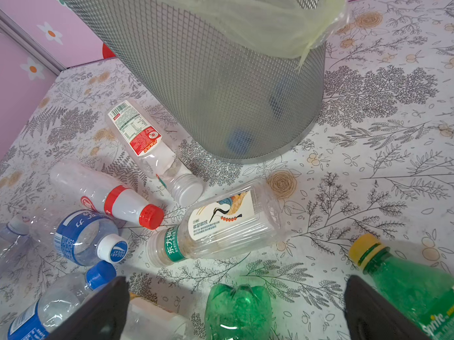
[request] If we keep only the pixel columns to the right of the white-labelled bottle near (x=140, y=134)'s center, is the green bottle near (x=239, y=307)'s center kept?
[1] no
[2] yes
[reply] 2
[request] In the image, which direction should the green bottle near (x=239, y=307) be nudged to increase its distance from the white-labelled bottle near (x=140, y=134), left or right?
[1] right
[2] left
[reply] 1
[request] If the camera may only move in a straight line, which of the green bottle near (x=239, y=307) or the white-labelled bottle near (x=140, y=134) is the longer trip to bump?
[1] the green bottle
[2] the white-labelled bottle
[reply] 2
